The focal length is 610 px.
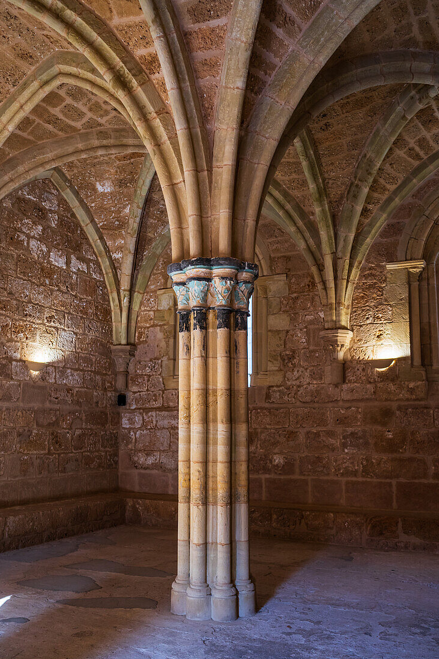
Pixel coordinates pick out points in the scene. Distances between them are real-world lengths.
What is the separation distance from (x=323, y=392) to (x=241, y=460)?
3554 millimetres

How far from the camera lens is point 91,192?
8.02 meters

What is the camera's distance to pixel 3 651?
11.6ft

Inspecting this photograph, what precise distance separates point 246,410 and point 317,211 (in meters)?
3.55

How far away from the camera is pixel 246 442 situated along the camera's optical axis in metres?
4.48

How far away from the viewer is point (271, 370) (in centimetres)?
817

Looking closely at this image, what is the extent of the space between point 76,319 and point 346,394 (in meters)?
3.70

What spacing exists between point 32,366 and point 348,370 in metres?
3.91

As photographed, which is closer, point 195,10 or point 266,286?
point 195,10

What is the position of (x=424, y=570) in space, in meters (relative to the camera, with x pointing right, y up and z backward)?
(1.89, -2.23, -5.62)

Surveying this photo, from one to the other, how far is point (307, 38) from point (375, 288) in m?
3.84

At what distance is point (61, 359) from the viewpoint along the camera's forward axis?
7.87 m

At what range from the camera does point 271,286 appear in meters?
8.37

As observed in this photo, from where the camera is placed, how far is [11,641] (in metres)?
3.71

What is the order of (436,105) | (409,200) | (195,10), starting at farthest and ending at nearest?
(409,200) > (436,105) > (195,10)

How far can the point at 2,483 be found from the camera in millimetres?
6843

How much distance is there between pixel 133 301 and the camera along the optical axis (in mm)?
8992

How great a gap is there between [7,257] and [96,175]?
1.56 metres

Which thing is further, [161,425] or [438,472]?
[161,425]

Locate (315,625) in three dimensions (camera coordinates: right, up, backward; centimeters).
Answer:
(64, -196, -402)

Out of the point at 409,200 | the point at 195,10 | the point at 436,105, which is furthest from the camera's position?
the point at 409,200

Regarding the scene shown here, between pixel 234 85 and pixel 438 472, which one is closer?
pixel 234 85

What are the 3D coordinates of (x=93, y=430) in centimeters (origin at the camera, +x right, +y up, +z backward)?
(-175, -141, -845)
